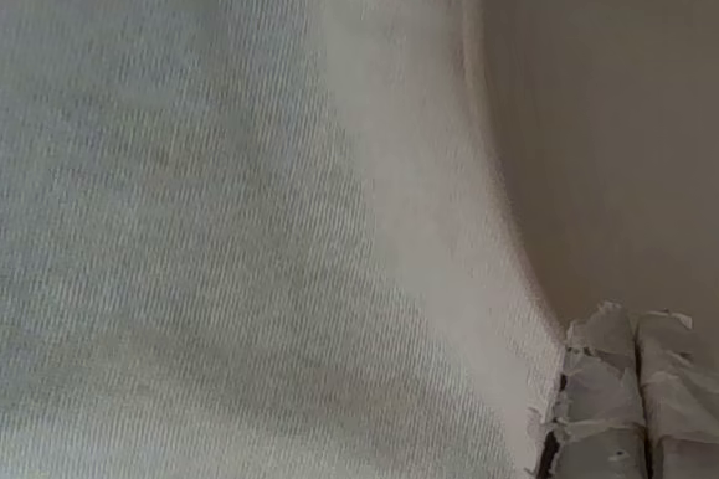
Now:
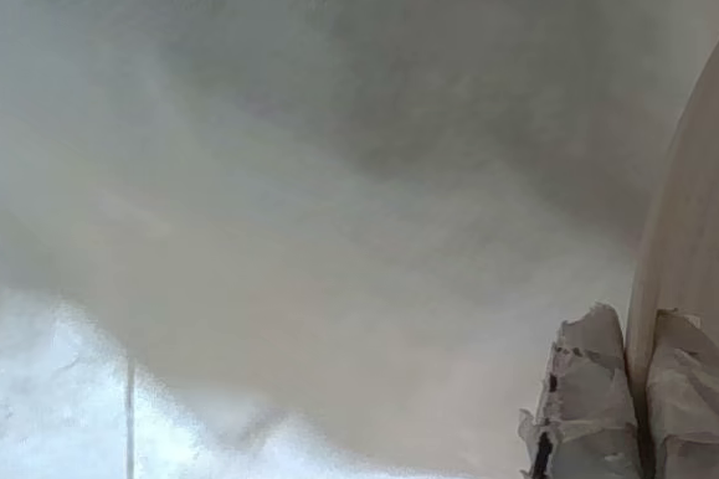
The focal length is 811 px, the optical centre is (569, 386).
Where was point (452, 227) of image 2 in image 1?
[146, 456]
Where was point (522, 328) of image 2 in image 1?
out of view
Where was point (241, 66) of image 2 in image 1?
out of view
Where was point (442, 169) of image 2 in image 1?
[114, 394]
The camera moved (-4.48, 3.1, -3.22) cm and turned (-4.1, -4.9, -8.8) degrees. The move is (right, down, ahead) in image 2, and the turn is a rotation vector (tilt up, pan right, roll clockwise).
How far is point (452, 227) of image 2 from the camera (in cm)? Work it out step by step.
Same point in image 1: (146, 456)
Lens distortion: small
Corrected for the turn = (146, 456) rotated by (4.1, 4.9, 8.8) degrees = (230, 339)
Parallax in x = 230 - 452 = -222 px
Pixels from centre = 230 - 569 = -339 px
Depth = (focal length × move right - pixels from centre × move ahead) / parallax = (811 × (-4.48) - (-339) × (-3.22)) / (-222) = (-3633.28 - 1091.58) / (-222) = -4724.86 / (-222) = 21.3 cm
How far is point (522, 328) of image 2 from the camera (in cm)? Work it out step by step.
Same point in image 1: out of view, so can't triangulate
Depth by eye ≈ 23.3 cm
